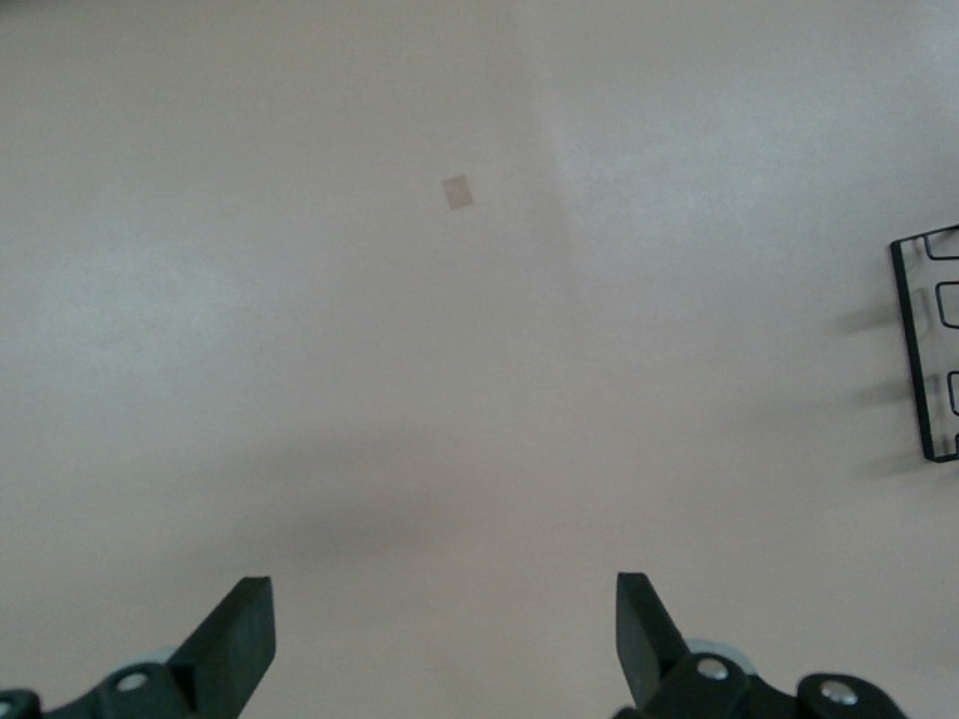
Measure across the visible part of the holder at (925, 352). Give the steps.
Actual size ~ 21.8 cm
Edges: (924, 234), (924, 454)
Size in pixels = 454 - 234 = 220 px
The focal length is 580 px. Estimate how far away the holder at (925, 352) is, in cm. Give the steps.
Depth = focal length * actual size / size in pixels = 580 * 21.8 / 220 = 57.5 cm
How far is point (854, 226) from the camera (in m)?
0.56
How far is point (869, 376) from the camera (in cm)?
57.4
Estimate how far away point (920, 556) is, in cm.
59.2
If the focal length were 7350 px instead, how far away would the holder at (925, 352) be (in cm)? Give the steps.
Depth = focal length * actual size / size in pixels = 7350 * 21.8 / 220 = 728.3 cm
